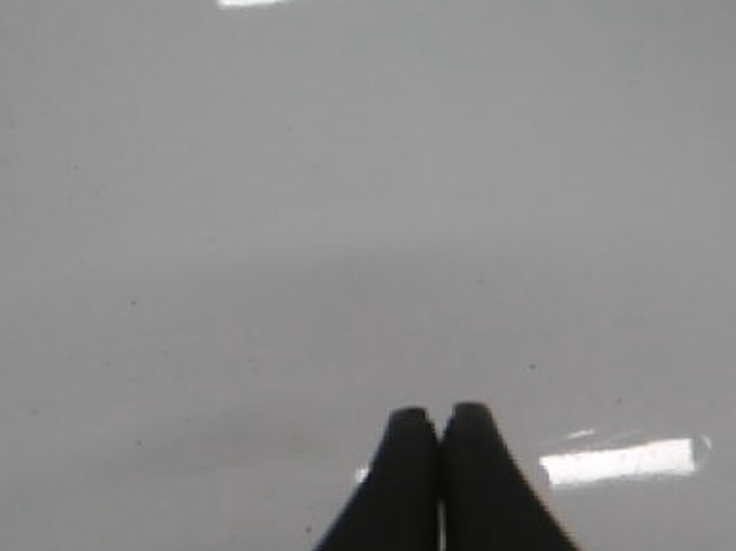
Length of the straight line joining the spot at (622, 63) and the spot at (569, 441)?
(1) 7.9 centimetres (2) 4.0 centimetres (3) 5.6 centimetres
(1) 7.9 centimetres
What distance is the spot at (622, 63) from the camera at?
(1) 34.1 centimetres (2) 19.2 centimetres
(2) 19.2 centimetres
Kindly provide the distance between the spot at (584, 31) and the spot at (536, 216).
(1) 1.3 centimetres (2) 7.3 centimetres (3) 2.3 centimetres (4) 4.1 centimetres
(4) 4.1 centimetres
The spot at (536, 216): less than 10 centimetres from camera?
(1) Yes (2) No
(2) No
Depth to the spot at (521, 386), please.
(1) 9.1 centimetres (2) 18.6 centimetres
(2) 18.6 centimetres
